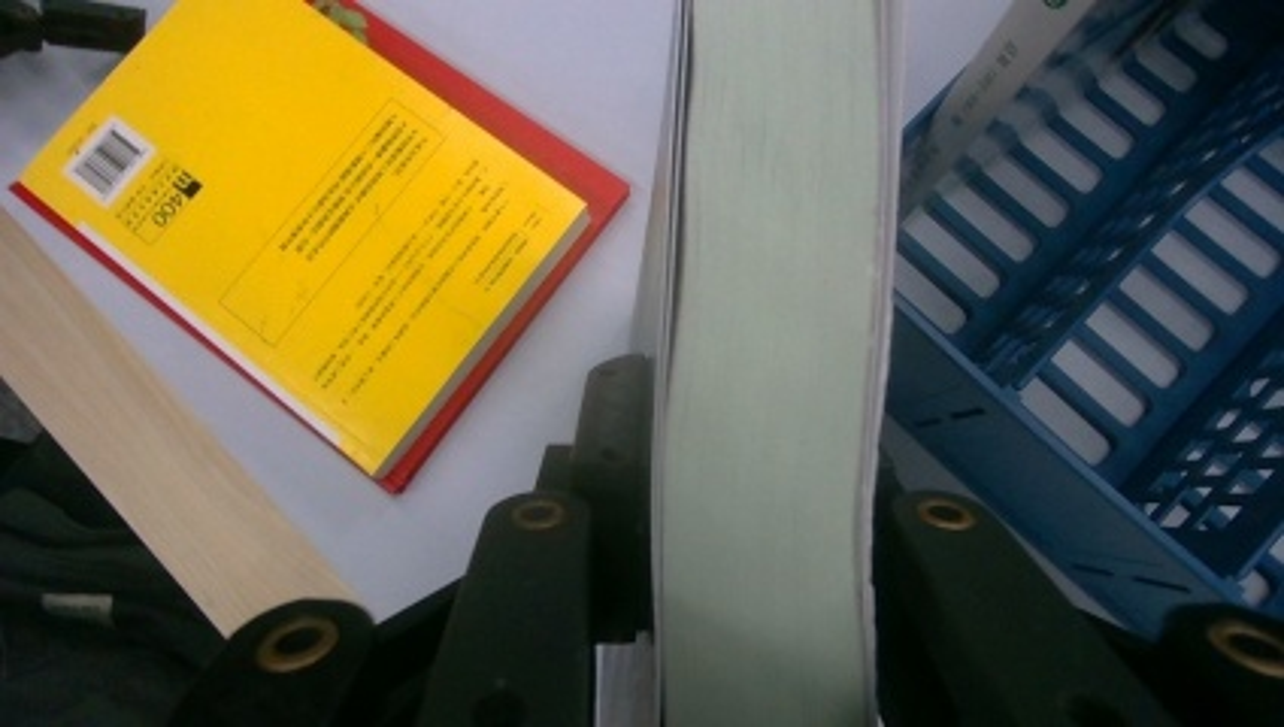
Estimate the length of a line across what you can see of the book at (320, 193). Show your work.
True span ≈ 22.3 cm
Edges: (135, 52), (512, 341)
Span in pixels = √((512 - 135)² + (341 - 52)²) = 475 px
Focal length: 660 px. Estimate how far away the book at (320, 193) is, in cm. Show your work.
Distance = focal length × true span / span in pixels = 660 × 22.3 / 475 = 31.0 cm
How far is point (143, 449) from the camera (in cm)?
32.4
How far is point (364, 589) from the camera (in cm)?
29.2
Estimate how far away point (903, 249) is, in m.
0.303
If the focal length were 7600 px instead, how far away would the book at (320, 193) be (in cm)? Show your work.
Distance = focal length × true span / span in pixels = 7600 × 22.3 / 475 = 356.8 cm
